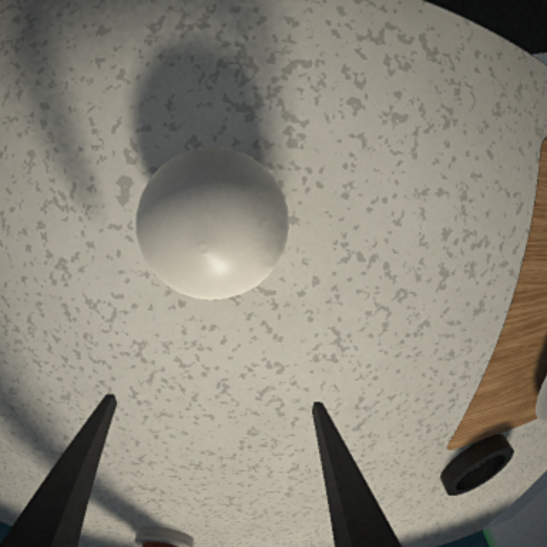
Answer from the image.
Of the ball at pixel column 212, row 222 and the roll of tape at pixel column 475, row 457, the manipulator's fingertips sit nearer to the ball.
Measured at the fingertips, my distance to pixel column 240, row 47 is 17.5 centimetres.
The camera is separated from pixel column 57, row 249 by 17.9 centimetres.
